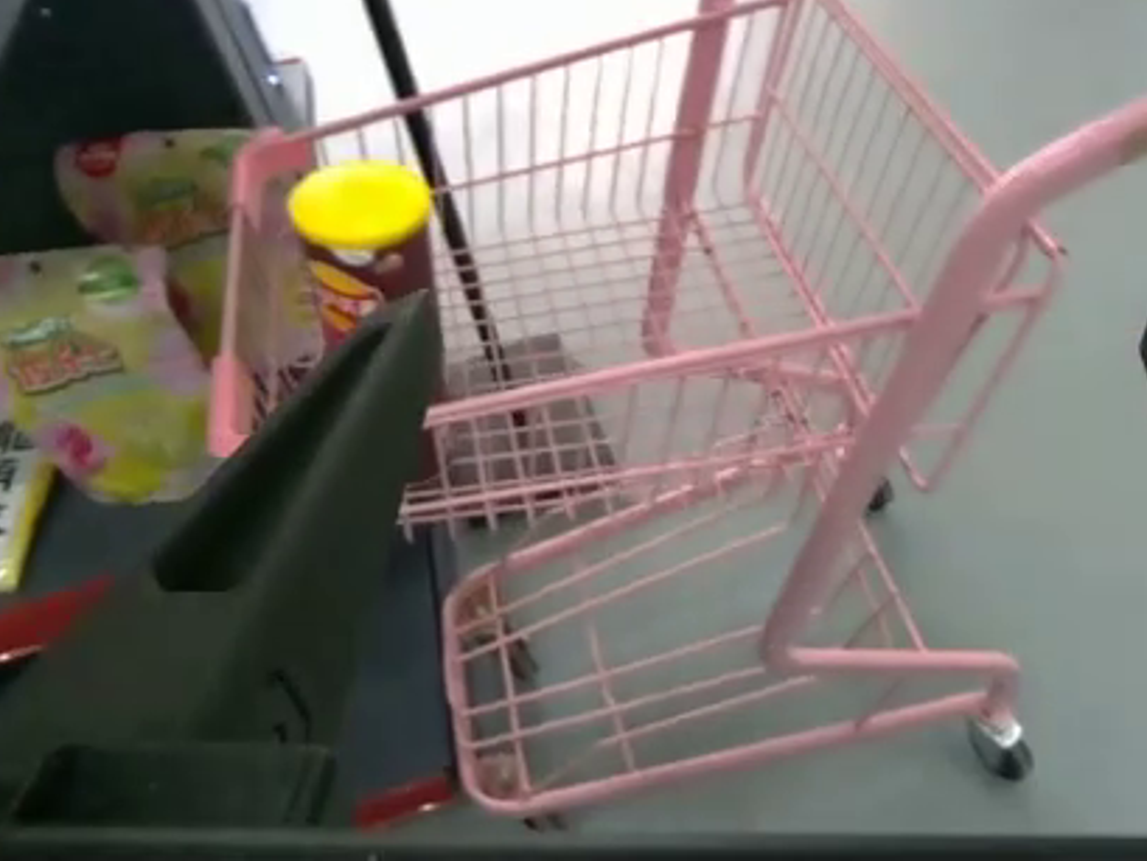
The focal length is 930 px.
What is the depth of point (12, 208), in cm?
76.4
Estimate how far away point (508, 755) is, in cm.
97.5
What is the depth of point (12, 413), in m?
0.656
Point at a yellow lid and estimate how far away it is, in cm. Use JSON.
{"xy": [363, 203], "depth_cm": 47.4}
